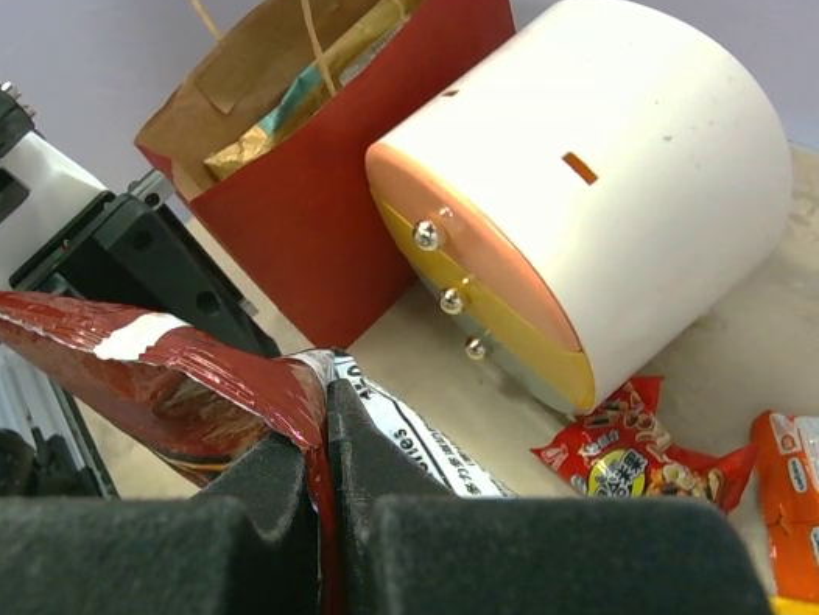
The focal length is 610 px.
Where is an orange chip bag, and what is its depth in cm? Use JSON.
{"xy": [785, 441], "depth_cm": 41.2}
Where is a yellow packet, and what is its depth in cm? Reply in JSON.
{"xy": [346, 58], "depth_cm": 57.0}
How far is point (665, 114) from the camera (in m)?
0.332
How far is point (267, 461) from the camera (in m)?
0.093
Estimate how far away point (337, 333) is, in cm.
61.3
